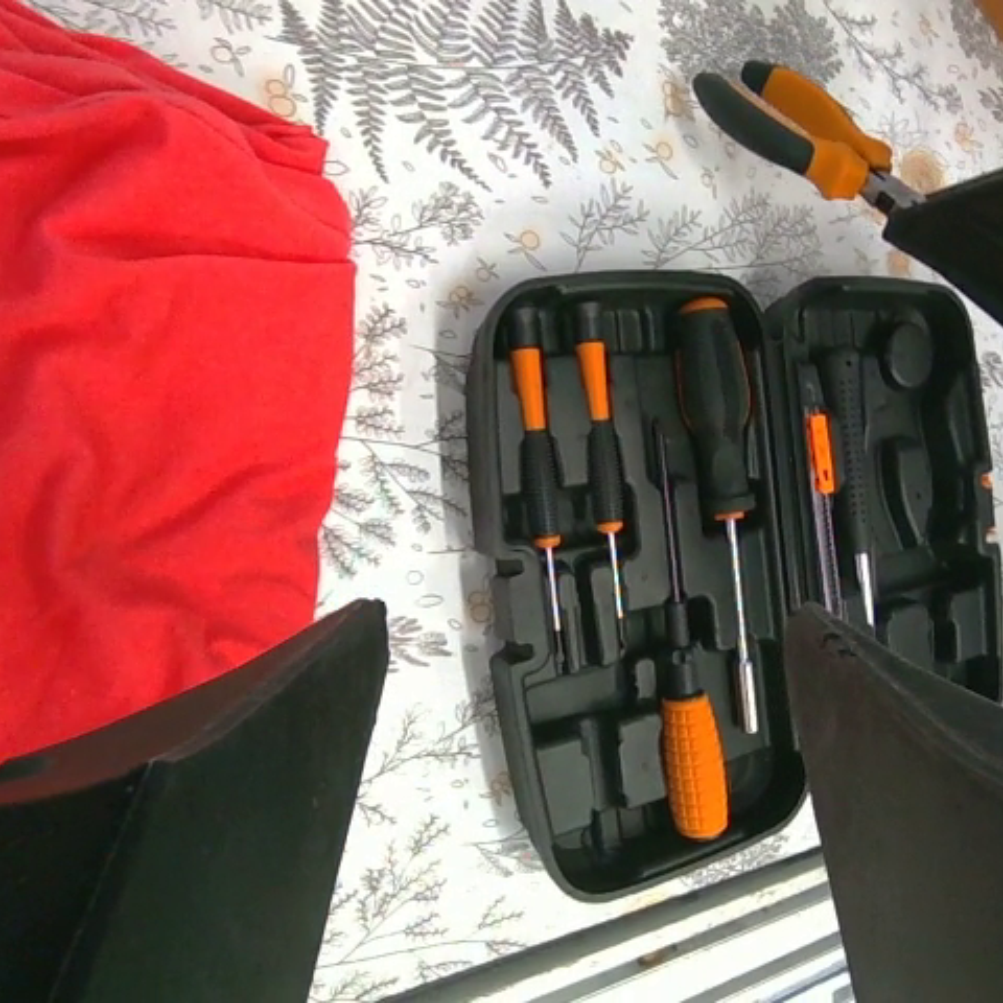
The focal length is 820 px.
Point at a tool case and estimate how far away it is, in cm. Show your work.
Pixel: (581, 721)
Edges: (710, 274), (764, 836)
Size in pixels = √((764 - 710)² + (836 - 274)²) = 565 px
Real size ≈ 25.4 cm
Distance from the camera = focal length · real size / size in pixels = 820 · 25.4 / 565 = 36.9 cm
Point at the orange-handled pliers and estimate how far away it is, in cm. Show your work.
Pixel: (776, 113)
Edges: (712, 73), (918, 201)
Size in pixels = √((918 - 712)² + (201 - 73)²) = 243 px
Real size ≈ 10.6 cm
Distance from the camera = focal length · real size / size in pixels = 820 · 10.6 / 243 = 35.8 cm
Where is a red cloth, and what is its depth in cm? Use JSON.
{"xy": [141, 270], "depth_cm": 23.1}
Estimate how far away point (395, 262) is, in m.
0.317
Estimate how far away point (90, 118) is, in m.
0.225
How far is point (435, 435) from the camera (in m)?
0.325
